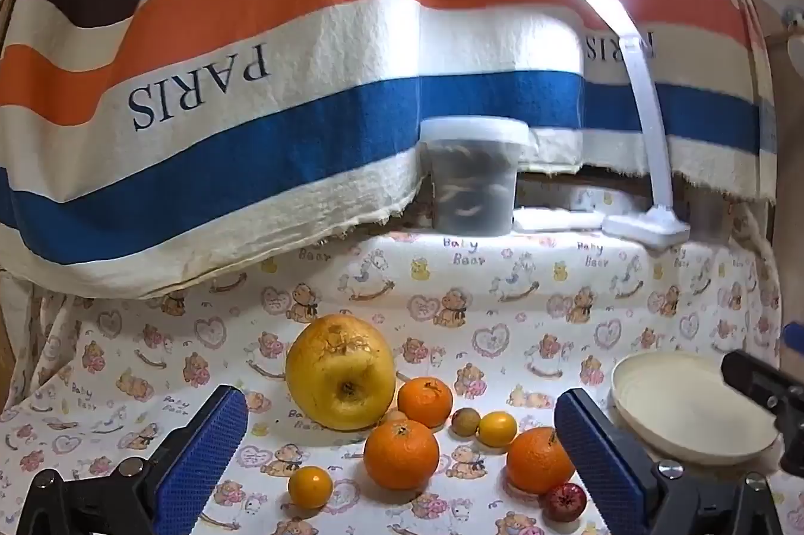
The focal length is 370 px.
Direction in the image for moving the large yellow fruit seen at <341, 371> to the lidded plastic tub seen at <475, 172>? Answer up or down.
up

Is the large yellow fruit seen at <341, 371> too big across to fit between gripper fingers set to 0.1 m?
No

Relative position in the image: is the large yellow fruit seen at <341, 371> right or left of the lidded plastic tub seen at <475, 172>?
left

is a 0.1 m opening between the fingers wide enough for the lidded plastic tub seen at <475, 172>?
Yes

